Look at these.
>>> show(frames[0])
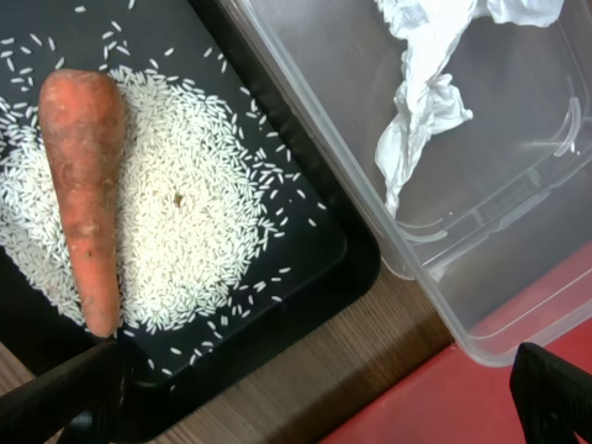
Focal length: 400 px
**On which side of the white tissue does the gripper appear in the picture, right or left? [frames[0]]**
left

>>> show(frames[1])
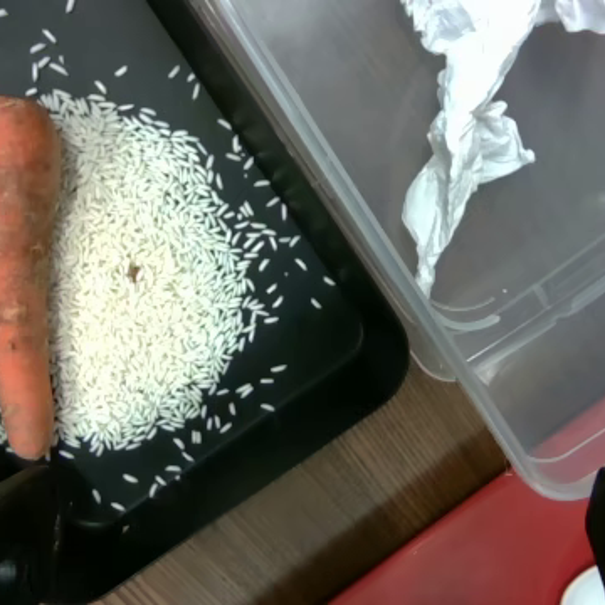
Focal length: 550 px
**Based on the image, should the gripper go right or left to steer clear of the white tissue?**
left

